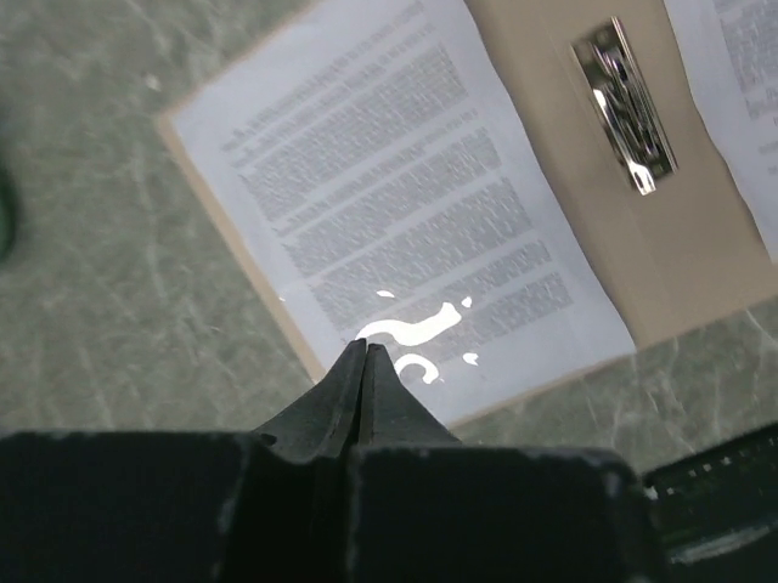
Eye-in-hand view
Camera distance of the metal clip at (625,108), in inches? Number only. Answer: 11.4
